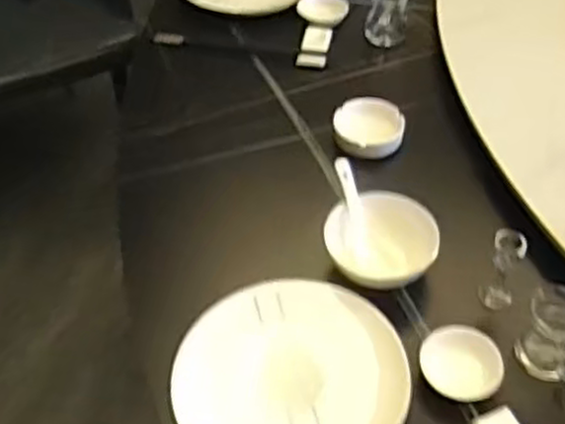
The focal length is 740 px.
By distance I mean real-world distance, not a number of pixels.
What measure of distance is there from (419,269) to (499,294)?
8.8cm

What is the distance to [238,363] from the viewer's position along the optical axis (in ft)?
2.164

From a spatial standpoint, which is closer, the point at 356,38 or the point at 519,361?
the point at 519,361

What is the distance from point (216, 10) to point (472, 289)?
1.865 feet

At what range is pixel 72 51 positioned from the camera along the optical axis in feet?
5.853

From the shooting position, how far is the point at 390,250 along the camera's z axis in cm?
73.9

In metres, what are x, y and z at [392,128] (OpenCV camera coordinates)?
(0.134, -0.100, 0.885)

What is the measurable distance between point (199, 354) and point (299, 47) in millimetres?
519

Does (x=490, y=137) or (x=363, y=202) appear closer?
(x=363, y=202)

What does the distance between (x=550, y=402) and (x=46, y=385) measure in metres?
1.155

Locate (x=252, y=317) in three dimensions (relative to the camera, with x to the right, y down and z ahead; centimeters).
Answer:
(-2.6, 9.7, 69.3)

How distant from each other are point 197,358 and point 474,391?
0.806 feet

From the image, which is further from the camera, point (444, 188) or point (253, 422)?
point (444, 188)

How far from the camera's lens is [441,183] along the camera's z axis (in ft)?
2.849

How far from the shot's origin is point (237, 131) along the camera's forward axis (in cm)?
91.3

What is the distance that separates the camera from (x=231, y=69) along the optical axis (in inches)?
39.53

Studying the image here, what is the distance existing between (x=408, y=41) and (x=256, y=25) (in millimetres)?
222

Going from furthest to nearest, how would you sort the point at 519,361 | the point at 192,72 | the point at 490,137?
the point at 192,72
the point at 490,137
the point at 519,361

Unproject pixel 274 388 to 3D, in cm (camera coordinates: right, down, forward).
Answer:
(-0.5, 15.0, 64.0)

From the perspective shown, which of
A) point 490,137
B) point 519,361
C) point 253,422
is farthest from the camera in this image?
point 490,137

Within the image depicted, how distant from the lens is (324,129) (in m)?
0.926

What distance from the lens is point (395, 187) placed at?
87.1 centimetres

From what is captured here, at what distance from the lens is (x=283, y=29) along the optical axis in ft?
3.517
